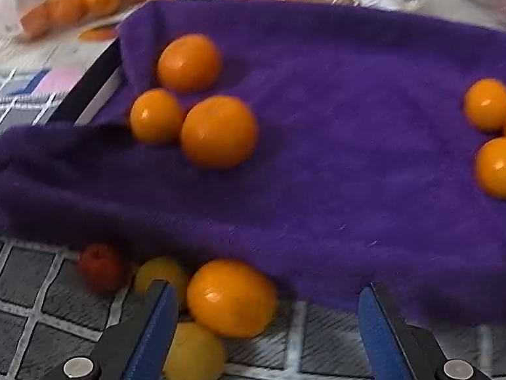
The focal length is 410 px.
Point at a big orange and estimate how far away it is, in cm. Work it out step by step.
Position in the image: (233, 298)
Endpoints: (194, 276), (270, 321)
Size in the image = √((270 - 194)² + (321 - 276)²) = 88 px
True size ≈ 3.5 cm
Distance from the camera = focal length · true size / size in the image = 410 · 3.5 / 88 = 16.3 cm
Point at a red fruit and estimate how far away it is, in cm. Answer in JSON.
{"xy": [105, 272], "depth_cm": 17.0}
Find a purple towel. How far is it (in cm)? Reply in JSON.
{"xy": [357, 189], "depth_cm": 20.6}
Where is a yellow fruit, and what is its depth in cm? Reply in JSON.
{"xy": [196, 358], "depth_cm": 14.1}
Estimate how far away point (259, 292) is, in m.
0.153
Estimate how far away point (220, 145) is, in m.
0.204
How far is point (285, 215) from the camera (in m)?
0.198
